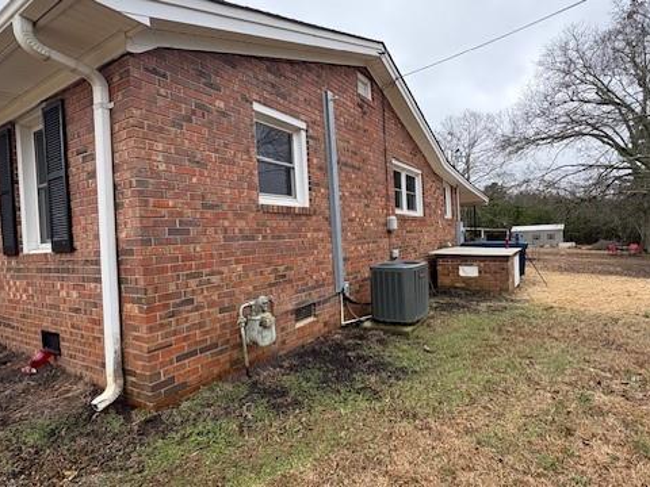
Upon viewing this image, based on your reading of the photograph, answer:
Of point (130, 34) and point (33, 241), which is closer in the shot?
point (130, 34)

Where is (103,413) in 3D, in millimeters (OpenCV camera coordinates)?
(-1678, 1305, 3119)

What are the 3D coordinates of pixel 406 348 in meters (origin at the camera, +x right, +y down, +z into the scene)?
(0.99, 1.25, 4.45)

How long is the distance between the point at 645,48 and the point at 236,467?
19650mm

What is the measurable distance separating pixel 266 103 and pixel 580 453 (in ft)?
13.6

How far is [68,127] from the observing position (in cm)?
362

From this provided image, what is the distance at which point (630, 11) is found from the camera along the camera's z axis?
12965mm

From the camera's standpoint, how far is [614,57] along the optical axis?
14.6 m

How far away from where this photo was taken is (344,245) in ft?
18.1

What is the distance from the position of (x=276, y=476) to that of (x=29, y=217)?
401 centimetres

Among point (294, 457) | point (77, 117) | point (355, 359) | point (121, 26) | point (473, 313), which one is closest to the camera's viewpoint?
point (294, 457)

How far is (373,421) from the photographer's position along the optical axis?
9.22 ft

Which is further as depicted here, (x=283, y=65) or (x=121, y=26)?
(x=283, y=65)

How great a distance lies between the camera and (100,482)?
237cm

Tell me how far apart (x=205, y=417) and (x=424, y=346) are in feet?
8.36

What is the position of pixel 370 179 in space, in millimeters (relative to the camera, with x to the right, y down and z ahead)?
(789, -1084, 6390)

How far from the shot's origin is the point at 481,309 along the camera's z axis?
6332 mm

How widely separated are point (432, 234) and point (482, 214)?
27.5 m

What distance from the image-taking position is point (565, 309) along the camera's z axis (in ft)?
20.2

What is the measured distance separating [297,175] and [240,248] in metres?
1.43

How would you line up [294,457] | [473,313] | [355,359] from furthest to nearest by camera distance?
[473,313]
[355,359]
[294,457]

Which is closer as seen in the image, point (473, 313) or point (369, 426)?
point (369, 426)

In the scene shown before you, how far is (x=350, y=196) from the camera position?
225 inches
